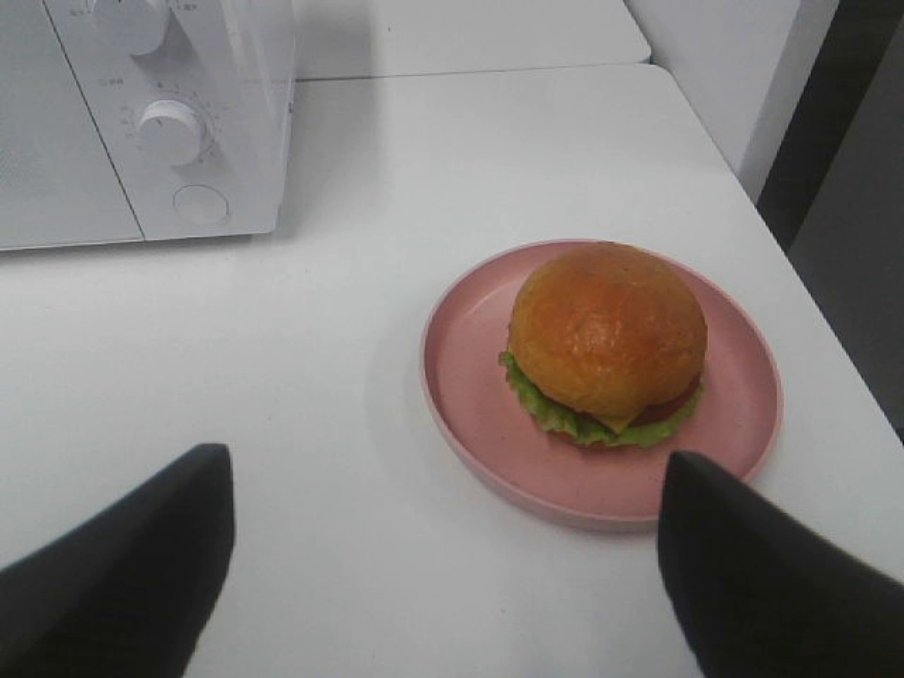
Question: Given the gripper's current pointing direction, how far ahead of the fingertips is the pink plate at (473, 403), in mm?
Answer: 258 millimetres

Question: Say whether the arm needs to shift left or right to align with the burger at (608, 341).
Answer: right

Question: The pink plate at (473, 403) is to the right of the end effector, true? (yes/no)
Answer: yes

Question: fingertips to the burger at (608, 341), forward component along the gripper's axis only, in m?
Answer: 0.192 metres

